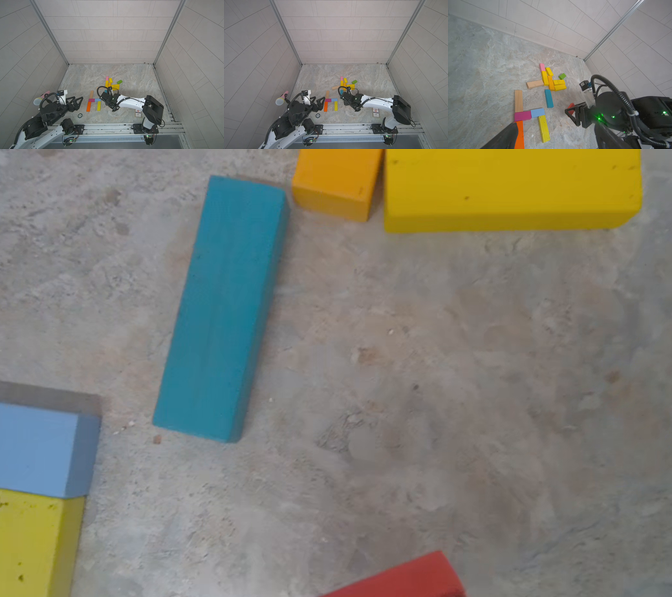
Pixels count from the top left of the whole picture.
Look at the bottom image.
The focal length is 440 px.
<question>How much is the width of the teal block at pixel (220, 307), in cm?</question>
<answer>approx. 3.1 cm</answer>
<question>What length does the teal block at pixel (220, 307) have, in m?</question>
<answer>approx. 0.090 m</answer>
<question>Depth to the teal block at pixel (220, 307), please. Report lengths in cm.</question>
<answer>approx. 15.8 cm</answer>
